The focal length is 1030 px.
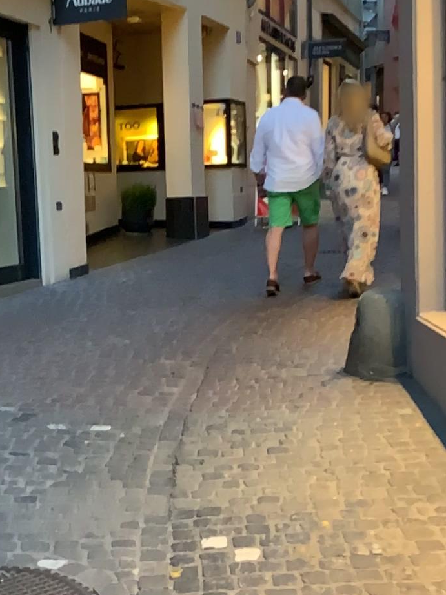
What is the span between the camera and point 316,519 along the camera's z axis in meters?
3.59

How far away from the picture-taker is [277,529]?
352 centimetres

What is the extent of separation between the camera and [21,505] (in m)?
3.77

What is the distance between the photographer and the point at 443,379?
4588mm

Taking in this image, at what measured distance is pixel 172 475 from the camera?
4095mm

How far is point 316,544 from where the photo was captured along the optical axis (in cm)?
338
